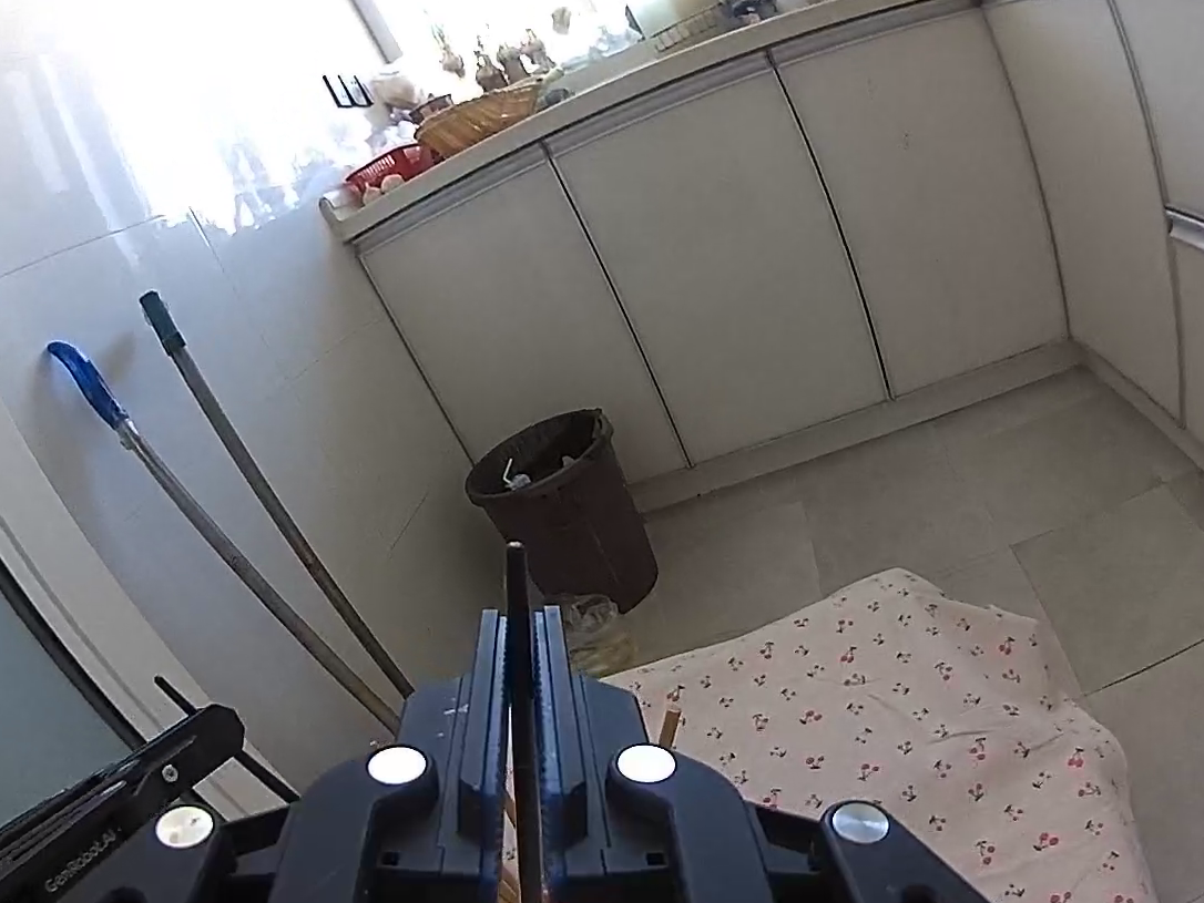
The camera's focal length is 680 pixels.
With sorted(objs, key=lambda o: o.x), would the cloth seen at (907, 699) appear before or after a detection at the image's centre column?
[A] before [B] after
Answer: B
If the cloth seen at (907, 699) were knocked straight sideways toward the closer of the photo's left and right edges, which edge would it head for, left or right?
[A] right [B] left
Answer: A
